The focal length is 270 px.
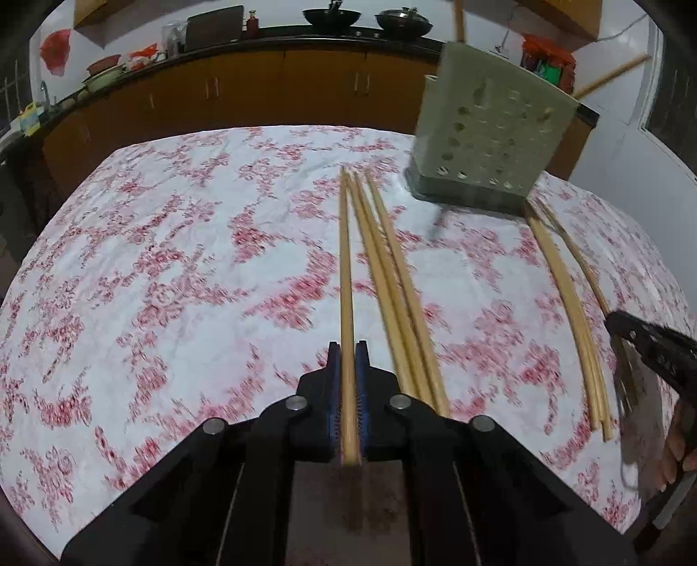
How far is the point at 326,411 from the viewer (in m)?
0.08

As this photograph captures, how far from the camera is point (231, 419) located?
0.10 m

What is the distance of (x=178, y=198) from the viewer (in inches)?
7.83

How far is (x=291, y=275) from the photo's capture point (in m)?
0.16

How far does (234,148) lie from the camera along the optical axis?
263 mm

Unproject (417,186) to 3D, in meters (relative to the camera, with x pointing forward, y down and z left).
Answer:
(0.223, -0.085, -0.061)

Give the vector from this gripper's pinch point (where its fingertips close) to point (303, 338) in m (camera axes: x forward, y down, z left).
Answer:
(0.004, -0.007, 0.022)

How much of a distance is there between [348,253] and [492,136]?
0.15m

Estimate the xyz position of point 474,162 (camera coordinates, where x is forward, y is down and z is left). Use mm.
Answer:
(193, -102, -107)

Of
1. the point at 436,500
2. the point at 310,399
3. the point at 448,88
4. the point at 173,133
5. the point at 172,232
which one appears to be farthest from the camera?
the point at 173,133

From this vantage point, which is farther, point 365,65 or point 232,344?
point 365,65

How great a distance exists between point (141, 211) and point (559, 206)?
49.7 centimetres

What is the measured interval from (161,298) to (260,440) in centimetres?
12.3

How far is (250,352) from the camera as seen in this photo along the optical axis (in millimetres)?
126

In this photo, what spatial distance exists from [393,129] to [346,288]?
1367mm

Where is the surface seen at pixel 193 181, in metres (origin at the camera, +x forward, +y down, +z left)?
(0.217, -0.098, 0.150)

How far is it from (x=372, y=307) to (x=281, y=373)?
6.2 centimetres

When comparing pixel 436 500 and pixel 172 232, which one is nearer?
pixel 436 500

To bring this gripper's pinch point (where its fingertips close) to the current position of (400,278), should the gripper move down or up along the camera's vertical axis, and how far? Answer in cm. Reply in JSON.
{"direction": "up", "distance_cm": 3.7}

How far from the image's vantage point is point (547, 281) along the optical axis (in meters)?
0.18

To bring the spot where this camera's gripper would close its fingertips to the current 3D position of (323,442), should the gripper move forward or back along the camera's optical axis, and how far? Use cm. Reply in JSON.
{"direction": "back", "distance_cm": 6.4}

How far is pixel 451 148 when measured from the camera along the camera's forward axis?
0.608ft

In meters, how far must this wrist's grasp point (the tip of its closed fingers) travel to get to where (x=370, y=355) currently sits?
0.01

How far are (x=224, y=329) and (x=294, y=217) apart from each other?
0.323 ft

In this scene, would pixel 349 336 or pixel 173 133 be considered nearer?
pixel 349 336

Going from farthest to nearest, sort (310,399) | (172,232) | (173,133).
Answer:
(173,133) > (172,232) > (310,399)

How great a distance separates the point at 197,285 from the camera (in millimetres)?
146
